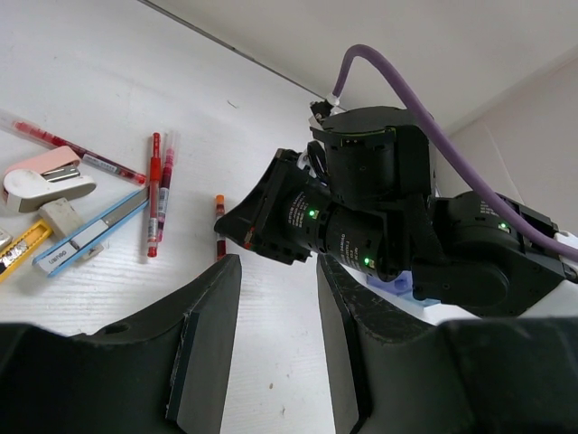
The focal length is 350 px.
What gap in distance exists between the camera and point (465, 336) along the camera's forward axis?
33 millimetres

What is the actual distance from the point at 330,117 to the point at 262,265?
0.729 ft

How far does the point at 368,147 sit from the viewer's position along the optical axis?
0.21 m

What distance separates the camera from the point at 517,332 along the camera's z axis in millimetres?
33

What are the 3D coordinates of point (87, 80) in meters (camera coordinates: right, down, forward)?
(-0.215, -0.149, 0.368)

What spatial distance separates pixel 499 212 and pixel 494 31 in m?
0.59

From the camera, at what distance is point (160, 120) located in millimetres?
406

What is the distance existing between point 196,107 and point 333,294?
416 millimetres

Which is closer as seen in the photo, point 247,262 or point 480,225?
point 480,225

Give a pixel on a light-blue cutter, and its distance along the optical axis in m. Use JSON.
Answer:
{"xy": [90, 235], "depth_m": 0.281}

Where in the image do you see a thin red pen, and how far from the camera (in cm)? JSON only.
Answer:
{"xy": [77, 149], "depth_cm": 32.3}

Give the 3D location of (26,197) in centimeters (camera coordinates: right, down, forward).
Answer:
(-19.8, -1.8, 26.1)

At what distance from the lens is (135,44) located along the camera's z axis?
0.43 meters

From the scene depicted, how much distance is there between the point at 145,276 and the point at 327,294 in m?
0.26

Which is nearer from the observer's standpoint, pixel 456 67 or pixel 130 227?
pixel 130 227

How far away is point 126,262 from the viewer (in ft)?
1.03

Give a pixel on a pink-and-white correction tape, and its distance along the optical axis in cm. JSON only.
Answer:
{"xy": [45, 178], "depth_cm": 27.8}

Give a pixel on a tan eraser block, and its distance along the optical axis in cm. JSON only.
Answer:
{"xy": [61, 215], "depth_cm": 28.2}

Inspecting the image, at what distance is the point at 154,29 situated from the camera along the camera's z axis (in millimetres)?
466

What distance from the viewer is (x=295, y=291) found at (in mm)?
429

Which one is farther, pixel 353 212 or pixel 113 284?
pixel 113 284
